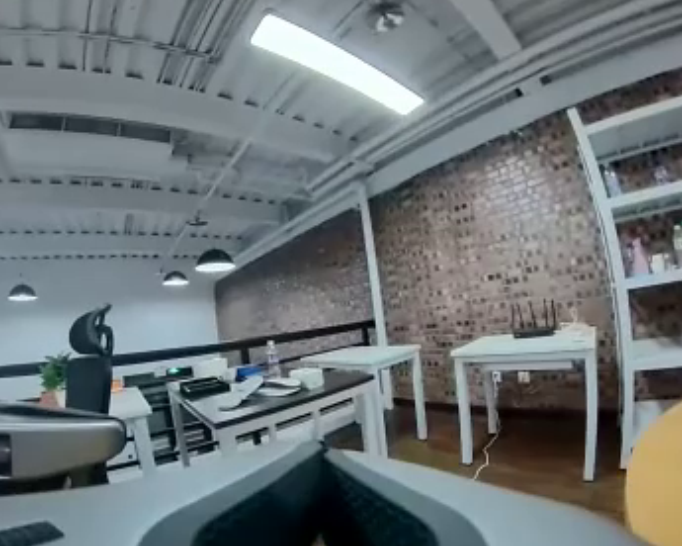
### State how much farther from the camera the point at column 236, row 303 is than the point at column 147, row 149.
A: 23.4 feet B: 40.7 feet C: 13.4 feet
C

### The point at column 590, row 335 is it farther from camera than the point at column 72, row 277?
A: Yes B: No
B

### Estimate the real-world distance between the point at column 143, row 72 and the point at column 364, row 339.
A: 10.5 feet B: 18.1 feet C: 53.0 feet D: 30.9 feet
A

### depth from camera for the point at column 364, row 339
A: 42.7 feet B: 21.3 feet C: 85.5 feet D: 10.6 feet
D

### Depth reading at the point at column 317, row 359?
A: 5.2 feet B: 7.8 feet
B

